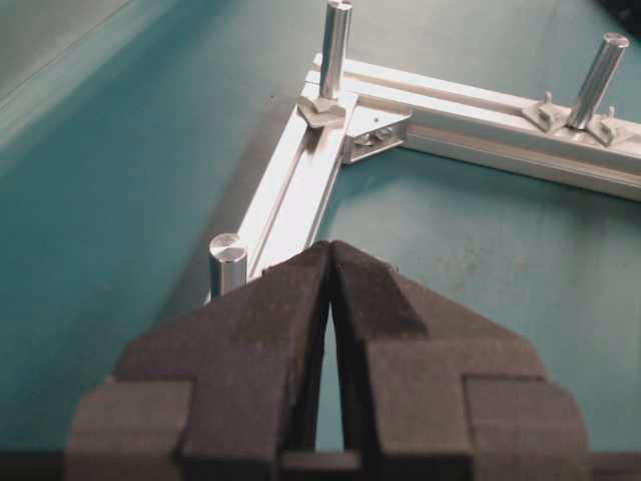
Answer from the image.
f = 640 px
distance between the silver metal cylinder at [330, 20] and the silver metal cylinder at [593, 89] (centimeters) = 13.8
